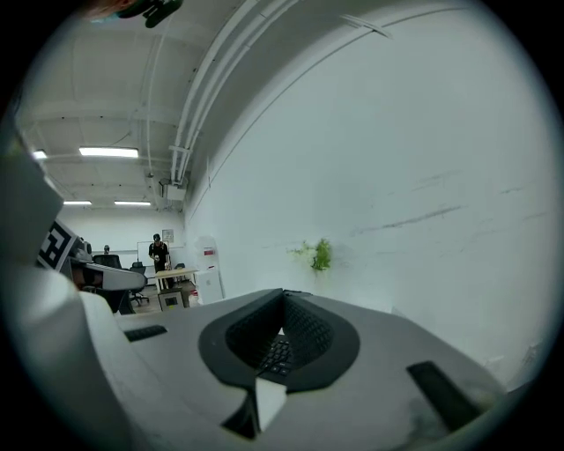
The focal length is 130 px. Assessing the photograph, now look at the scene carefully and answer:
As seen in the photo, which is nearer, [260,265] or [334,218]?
[334,218]

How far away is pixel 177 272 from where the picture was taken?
2382mm

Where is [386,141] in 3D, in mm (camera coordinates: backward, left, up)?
(-393, -402, 312)

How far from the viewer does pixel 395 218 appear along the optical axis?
1.290 feet

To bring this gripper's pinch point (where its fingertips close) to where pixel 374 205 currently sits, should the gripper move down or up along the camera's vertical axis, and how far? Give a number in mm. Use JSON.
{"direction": "up", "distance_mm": 114}

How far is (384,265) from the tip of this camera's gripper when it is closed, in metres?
0.506

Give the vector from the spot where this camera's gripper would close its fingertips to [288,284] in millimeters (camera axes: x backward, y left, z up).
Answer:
(-650, -42, -329)

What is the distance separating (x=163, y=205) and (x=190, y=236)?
2.326 meters

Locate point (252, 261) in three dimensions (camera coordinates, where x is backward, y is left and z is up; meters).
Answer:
(-1.035, 0.245, -0.319)

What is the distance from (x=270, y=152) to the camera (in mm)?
872

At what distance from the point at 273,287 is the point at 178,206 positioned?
5964 mm

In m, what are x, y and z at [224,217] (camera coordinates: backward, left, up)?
(-1.463, 0.675, 0.052)

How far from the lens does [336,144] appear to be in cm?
54.5

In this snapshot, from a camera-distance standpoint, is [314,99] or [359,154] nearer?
[359,154]

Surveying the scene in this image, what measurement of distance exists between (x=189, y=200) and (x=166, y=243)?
255.7 centimetres

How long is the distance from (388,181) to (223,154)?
5.918ft

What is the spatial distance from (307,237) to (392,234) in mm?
377

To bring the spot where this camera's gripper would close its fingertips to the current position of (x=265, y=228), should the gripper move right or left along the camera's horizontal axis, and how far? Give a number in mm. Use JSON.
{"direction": "left", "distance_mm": 111}

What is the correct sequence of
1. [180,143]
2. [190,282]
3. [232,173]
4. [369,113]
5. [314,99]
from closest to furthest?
[369,113]
[314,99]
[232,173]
[180,143]
[190,282]

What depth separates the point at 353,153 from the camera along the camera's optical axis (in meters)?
0.491

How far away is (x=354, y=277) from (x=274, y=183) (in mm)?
691

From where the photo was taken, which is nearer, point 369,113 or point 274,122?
point 369,113

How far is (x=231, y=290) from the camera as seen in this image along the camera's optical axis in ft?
4.549

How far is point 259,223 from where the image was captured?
3.145 feet

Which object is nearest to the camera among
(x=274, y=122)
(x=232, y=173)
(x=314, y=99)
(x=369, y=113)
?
(x=369, y=113)

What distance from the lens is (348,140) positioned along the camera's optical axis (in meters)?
0.502

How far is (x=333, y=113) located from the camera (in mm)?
538
